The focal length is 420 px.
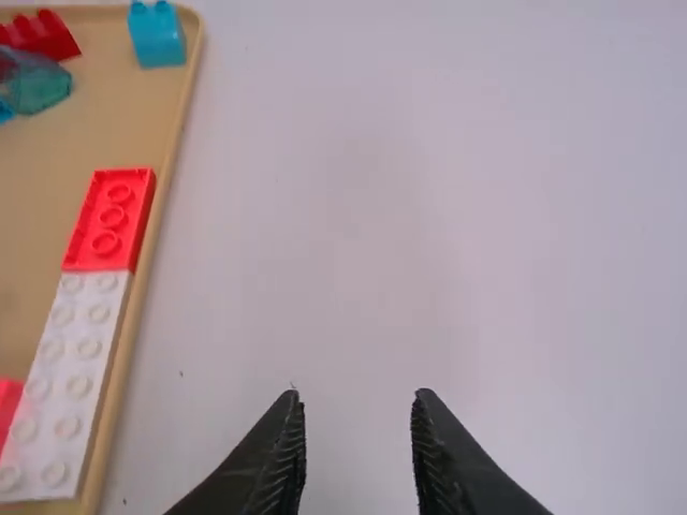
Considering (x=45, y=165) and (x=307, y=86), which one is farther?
(x=307, y=86)

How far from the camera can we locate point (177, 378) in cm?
18.5

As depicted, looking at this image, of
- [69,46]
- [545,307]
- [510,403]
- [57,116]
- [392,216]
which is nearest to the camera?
[510,403]

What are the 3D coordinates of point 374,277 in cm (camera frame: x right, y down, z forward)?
(1.1, 0.8, 21.3)

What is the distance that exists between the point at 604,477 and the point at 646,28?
347mm

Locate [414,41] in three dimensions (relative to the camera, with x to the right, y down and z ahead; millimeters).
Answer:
(48, -169, 319)

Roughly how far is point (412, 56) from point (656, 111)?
0.17 meters

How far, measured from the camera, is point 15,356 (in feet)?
0.61

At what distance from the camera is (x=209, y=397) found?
0.18m

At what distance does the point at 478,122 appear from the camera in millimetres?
273

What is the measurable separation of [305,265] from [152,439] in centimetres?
10.2

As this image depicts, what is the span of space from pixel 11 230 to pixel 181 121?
111 millimetres

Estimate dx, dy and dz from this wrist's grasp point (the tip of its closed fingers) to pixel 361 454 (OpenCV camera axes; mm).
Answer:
(3, 44, 76)

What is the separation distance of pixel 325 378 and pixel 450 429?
119 mm

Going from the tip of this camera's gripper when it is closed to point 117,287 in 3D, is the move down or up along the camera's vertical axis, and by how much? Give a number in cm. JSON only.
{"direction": "up", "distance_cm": 2.3}

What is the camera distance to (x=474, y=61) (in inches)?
12.08

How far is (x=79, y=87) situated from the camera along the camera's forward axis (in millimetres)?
284

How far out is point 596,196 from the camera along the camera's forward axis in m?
0.24

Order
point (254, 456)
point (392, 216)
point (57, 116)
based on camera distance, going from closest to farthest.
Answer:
point (254, 456) < point (392, 216) < point (57, 116)

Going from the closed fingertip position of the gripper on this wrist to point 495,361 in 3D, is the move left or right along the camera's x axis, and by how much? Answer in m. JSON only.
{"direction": "right", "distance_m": 0.065}

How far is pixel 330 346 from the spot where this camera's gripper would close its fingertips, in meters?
0.10

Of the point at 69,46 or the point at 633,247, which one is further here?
the point at 69,46

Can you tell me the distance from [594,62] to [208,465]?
360mm

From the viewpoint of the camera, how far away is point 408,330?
0.20 meters

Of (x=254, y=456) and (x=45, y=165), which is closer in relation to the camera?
(x=254, y=456)

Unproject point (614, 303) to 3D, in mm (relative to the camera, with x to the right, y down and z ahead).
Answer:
(131, 21, 207)

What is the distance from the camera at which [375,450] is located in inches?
6.75
